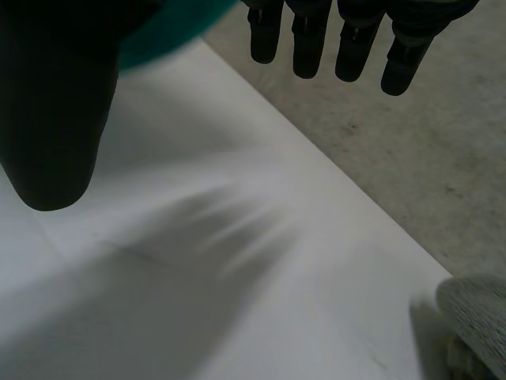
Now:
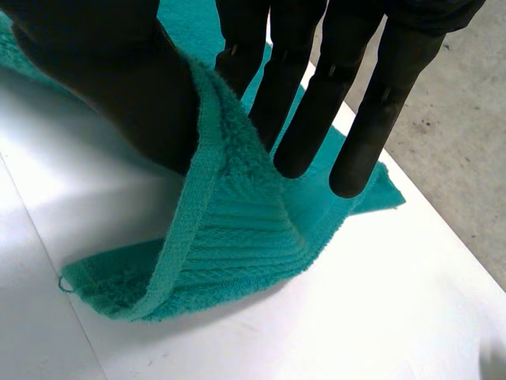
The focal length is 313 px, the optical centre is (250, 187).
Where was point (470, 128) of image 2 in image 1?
[387, 126]
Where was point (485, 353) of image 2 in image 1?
[415, 303]
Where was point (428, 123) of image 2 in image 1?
[353, 126]
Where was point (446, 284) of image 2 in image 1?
[381, 254]
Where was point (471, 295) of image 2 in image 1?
[404, 262]
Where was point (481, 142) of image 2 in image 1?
[396, 136]
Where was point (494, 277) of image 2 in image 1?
[426, 249]
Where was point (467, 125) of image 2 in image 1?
[384, 124]
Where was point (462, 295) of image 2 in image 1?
[395, 262]
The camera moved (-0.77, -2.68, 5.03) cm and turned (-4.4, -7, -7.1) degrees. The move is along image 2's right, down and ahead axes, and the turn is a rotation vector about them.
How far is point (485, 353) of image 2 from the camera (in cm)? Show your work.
In image 1: (415, 303)
Lens distortion: small
Corrected for the turn = (415, 303) rotated by (4.4, 7, 7.1) degrees = (446, 306)
Shift in y = 306 − 353 = -47 px
Pixels from centre = 306 − 187 = 119 px
Depth = (focal length × move down − pixels from centre × move ahead) / shift = (313 × (-2.68) − 119 × 5.03) / (-47) = (-838.84 − 598.57) / (-47) = -1437.41 / (-47) = 30.6 cm
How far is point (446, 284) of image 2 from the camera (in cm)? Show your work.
In image 1: (381, 254)
Lens distortion: small
Corrected for the turn = (381, 254) rotated by (4.4, 7, 7.1) degrees = (417, 251)
Shift in y = 251 − 284 = -33 px
Pixels from centre = 251 − 187 = 64 px
Depth = (focal length × move down − pixels from centre × move ahead) / shift = (313 × (-2.68) − 64 × 5.03) / (-33) = (-838.84 − 321.92) / (-33) = -1160.76 / (-33) = 35.2 cm
